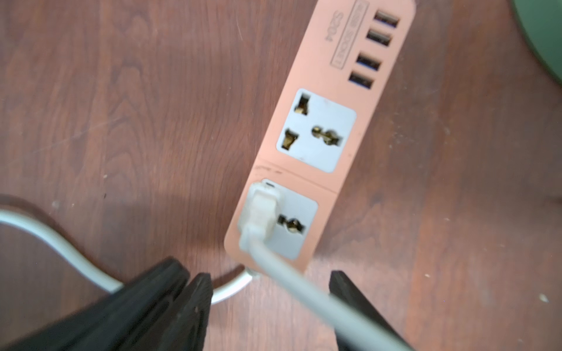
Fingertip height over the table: 0.05 m
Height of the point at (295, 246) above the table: 0.04 m
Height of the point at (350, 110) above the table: 0.04 m
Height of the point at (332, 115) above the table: 0.04 m
